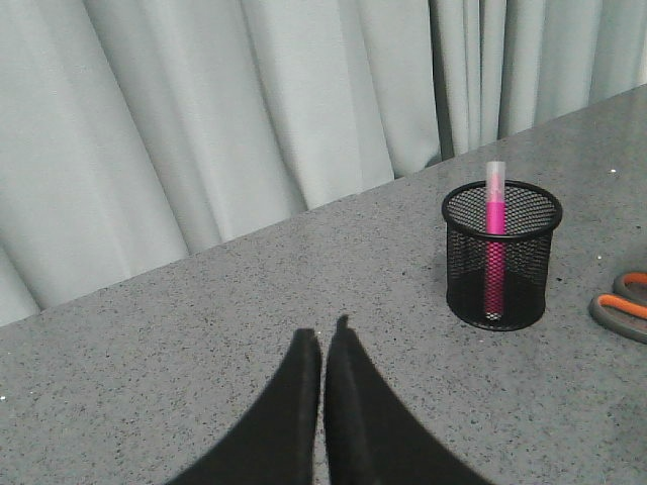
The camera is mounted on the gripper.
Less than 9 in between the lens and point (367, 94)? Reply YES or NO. NO
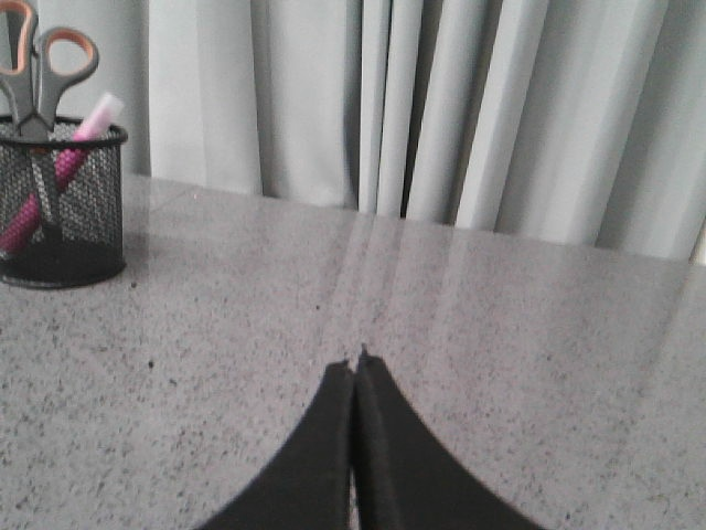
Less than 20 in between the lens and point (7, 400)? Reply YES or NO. YES
